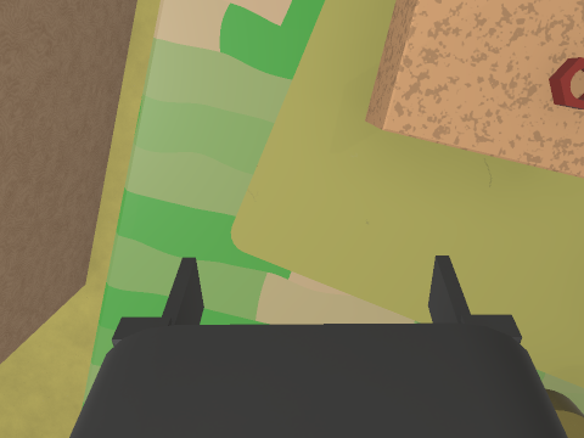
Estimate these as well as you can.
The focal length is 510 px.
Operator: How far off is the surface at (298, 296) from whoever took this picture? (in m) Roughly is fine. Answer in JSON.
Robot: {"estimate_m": 0.26}
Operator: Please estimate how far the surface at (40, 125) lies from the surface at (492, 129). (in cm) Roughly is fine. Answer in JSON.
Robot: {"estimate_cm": 74}
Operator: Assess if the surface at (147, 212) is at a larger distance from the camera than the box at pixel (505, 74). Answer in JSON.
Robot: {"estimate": true}
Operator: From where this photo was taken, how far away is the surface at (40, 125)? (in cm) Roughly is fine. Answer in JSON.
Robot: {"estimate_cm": 77}
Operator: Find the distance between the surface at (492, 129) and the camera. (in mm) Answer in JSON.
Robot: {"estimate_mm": 182}
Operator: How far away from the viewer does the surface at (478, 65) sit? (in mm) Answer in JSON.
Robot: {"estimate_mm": 176}
